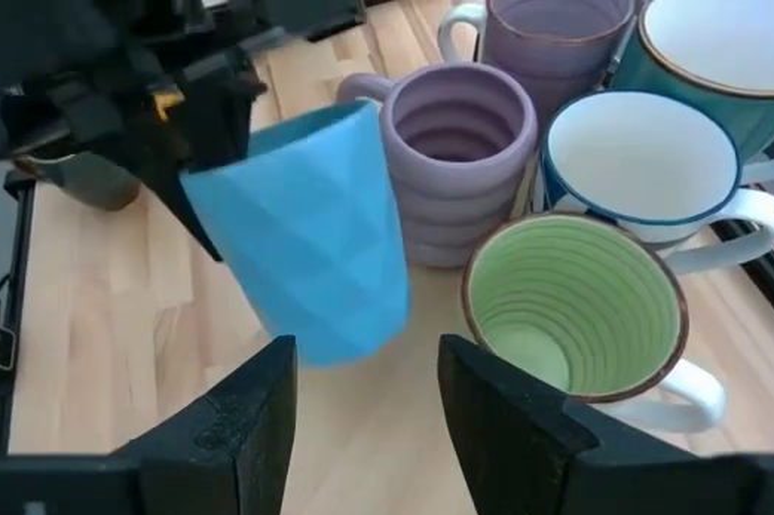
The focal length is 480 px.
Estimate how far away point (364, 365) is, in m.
0.309
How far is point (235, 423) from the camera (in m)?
0.066
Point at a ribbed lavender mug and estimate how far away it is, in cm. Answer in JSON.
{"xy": [450, 149], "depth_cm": 31.0}
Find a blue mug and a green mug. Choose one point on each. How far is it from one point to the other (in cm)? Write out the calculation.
Blue mug: pixel (317, 238), depth ≈ 19.2 cm
Green mug: pixel (577, 304), depth ≈ 25.2 cm
Gap across the image ≈ 13.9 cm
Depth gap = 25.2 − 19.2 = 6.0 cm
Total distance = √(gap across the image² + depth gap²) = √(13.9² + 6.0²) = 15.1 cm
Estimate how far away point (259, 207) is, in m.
0.184
